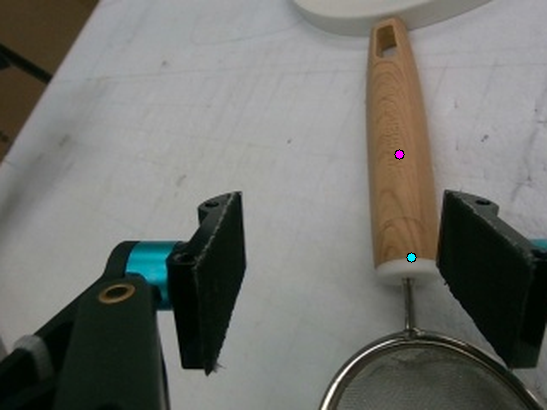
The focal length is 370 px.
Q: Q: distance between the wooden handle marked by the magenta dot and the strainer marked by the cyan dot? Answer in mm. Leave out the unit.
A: 37
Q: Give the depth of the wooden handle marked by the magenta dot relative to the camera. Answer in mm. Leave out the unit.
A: 127
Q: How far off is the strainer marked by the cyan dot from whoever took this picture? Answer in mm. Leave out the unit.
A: 112
